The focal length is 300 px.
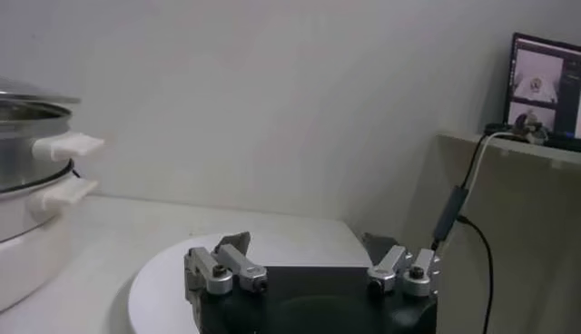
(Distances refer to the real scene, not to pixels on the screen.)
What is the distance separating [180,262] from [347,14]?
1.940ft

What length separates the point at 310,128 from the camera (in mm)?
698

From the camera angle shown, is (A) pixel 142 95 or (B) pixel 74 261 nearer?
(B) pixel 74 261

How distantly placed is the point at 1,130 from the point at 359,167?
24.87 inches

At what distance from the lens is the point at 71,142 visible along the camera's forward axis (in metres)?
0.346

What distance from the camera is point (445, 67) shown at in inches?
28.15

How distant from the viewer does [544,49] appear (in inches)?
28.29

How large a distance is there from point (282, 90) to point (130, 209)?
412mm

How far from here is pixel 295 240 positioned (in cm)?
61.6

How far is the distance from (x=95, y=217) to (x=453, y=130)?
0.825 metres

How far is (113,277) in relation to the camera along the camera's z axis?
0.419 metres

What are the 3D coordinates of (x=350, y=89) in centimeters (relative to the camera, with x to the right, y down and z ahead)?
(13.1, -18.7, 69.2)

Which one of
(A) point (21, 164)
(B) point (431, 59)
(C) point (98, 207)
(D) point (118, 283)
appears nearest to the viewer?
(A) point (21, 164)

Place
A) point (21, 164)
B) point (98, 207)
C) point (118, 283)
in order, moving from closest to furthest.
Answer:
point (21, 164) → point (118, 283) → point (98, 207)

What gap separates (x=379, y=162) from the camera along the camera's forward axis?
2.439ft

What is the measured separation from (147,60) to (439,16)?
25.76 inches

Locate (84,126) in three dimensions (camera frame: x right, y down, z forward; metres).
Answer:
(-0.439, -0.092, 0.627)

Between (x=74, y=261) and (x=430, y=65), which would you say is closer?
(x=74, y=261)

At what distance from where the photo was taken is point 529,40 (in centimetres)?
71.1

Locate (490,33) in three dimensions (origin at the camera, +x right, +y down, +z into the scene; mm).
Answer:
(470, -328, 712)

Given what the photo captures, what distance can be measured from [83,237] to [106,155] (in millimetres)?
209

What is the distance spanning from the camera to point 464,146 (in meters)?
0.764

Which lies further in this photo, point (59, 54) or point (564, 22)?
point (564, 22)
